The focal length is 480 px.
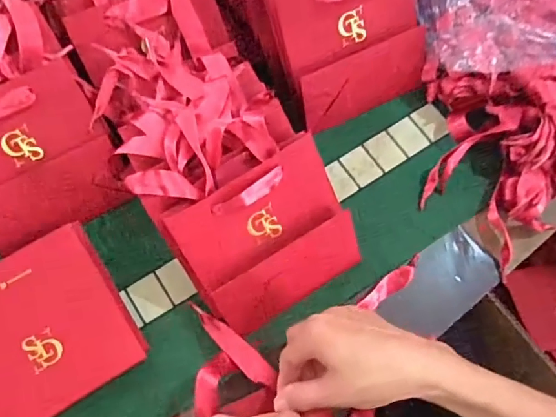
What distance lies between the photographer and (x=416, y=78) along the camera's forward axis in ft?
1.644

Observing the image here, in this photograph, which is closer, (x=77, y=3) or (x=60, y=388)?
(x=60, y=388)

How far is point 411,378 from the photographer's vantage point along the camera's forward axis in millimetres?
316

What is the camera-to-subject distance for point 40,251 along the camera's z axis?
0.421 meters

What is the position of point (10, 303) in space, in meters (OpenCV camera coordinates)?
(-0.229, 0.082, 0.397)

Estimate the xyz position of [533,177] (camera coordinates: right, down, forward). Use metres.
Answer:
(0.240, -0.028, 0.456)

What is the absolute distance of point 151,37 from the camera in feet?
1.467

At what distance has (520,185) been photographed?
0.461m

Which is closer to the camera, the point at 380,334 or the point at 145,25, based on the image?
the point at 380,334

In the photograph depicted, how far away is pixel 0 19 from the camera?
0.399 meters

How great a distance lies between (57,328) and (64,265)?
0.180ft

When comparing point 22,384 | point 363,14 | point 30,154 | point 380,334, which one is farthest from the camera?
point 363,14

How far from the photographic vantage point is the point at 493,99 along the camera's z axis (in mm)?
503

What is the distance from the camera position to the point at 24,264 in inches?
16.40

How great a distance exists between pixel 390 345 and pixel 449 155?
0.227m

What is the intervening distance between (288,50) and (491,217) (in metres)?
0.253

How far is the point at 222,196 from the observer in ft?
1.238

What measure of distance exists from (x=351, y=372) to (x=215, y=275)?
13.6 centimetres

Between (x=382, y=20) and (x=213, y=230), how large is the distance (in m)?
0.263

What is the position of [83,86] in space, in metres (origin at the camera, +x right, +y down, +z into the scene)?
(-0.174, -0.108, 0.427)

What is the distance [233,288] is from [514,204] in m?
0.280

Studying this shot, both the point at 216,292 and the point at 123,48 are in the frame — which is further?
the point at 123,48

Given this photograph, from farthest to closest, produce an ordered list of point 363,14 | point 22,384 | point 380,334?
point 363,14 > point 22,384 > point 380,334
